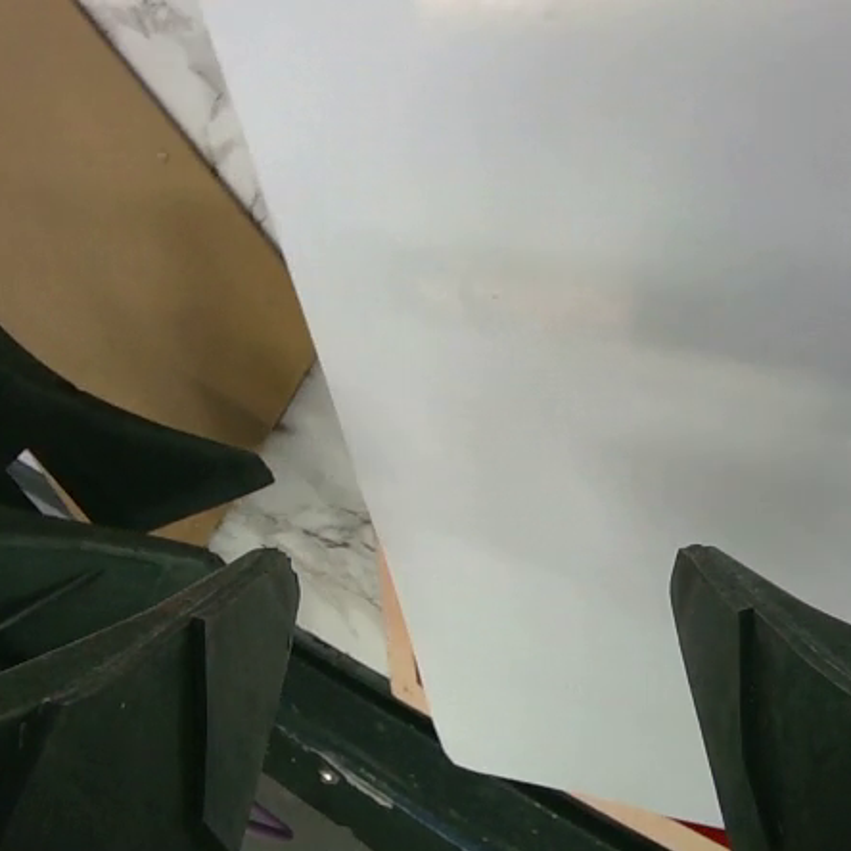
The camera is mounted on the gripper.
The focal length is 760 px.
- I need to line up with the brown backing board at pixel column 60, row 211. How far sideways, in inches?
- 8.2in to the left
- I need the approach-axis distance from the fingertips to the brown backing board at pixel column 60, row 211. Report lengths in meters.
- 0.240m
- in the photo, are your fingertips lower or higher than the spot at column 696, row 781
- higher
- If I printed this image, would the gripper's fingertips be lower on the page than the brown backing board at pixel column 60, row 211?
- yes
